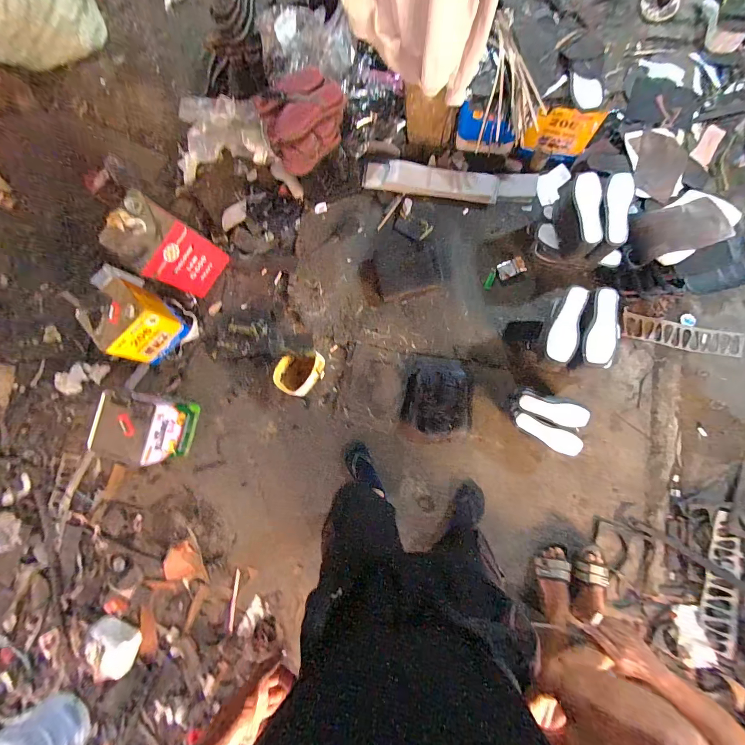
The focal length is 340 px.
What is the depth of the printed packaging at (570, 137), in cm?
124.0
